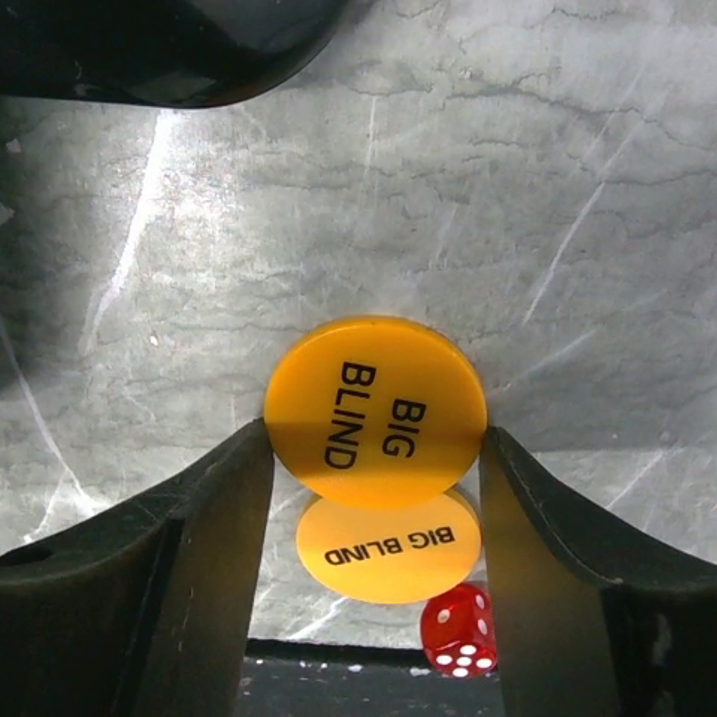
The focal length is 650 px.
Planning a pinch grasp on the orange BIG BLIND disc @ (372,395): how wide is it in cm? 4.8
